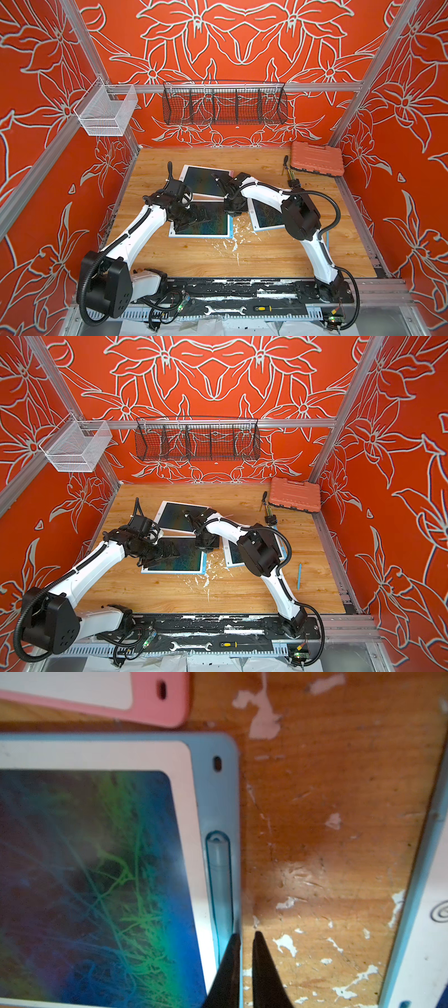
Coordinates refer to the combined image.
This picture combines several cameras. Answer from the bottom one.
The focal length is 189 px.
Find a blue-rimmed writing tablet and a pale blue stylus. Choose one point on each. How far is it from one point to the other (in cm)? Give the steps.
Blue-rimmed writing tablet: pixel (86, 861), depth ≈ 8.6 cm
Pale blue stylus: pixel (219, 870), depth ≈ 8.4 cm
Offset in the image plane ≈ 6.1 cm
Depth offset = 8.6 - 8.4 = 0.2 cm
Straight-line distance = √(offset in the image plane² + depth offset²) = √(6.1² + 0.2²) = 6.1 cm
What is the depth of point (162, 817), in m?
0.076
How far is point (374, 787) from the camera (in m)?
0.069
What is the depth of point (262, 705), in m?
0.061
